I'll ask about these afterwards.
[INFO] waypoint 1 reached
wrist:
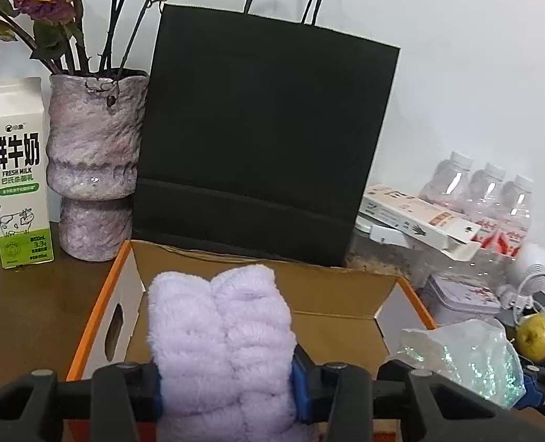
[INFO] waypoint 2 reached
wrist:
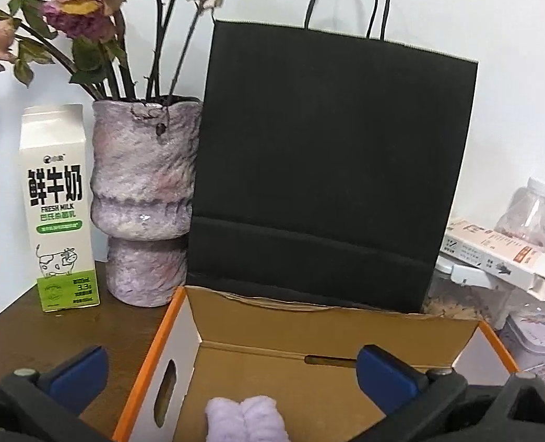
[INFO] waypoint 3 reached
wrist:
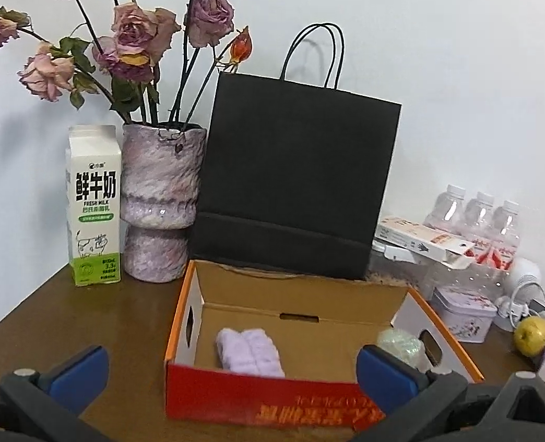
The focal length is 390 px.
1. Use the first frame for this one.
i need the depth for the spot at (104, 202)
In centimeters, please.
44.1 centimetres
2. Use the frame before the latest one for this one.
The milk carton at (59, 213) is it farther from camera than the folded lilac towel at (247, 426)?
yes
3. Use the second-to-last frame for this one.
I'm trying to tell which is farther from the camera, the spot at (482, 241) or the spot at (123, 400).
the spot at (482, 241)
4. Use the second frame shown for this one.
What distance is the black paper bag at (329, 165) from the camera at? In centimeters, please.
35.8 centimetres
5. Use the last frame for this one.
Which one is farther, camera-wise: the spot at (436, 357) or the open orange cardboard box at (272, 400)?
the spot at (436, 357)
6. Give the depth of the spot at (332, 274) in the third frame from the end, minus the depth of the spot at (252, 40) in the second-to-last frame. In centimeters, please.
10.6 centimetres
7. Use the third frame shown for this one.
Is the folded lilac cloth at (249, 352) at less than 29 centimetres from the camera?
no
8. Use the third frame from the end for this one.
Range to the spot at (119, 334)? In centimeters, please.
32.5 centimetres
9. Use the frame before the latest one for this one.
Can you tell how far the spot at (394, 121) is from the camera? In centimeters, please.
33.4 centimetres
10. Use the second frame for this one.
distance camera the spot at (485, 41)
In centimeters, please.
38.9 centimetres
